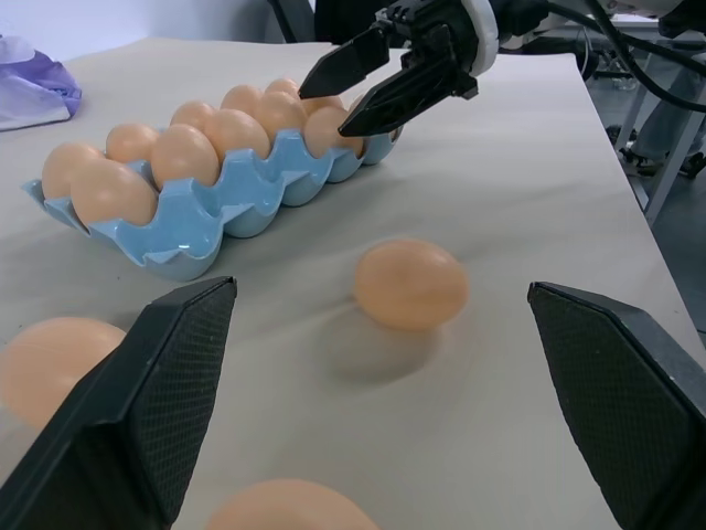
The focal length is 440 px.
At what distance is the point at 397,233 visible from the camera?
10.65 inches

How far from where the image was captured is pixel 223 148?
0.897ft

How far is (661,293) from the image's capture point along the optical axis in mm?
218

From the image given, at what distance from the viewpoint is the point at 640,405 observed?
0.214 ft

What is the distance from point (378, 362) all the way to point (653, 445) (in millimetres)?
128

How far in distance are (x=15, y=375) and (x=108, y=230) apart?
0.090m

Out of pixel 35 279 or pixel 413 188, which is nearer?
pixel 35 279

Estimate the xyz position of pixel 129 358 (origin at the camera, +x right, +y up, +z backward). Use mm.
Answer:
(-33, -14, -65)

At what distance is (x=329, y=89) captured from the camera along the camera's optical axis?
314 mm

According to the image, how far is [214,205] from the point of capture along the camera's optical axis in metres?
0.254

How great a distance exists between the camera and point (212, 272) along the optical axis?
0.240m

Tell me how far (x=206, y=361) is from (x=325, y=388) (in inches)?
3.89

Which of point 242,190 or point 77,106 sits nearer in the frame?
point 242,190

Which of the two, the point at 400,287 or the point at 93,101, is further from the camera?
the point at 93,101

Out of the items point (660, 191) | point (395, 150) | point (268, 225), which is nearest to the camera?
point (268, 225)

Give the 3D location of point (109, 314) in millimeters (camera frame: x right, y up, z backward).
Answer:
(-124, -24, -221)

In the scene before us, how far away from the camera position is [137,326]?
0.236ft

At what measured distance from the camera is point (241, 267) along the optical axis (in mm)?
245

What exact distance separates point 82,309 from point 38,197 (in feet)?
0.281

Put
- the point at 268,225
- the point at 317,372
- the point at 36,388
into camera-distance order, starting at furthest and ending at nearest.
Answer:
the point at 268,225 > the point at 317,372 > the point at 36,388

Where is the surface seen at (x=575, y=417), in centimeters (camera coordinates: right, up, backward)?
(4.3, -2.9, -8.3)

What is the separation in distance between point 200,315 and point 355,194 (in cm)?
24.4
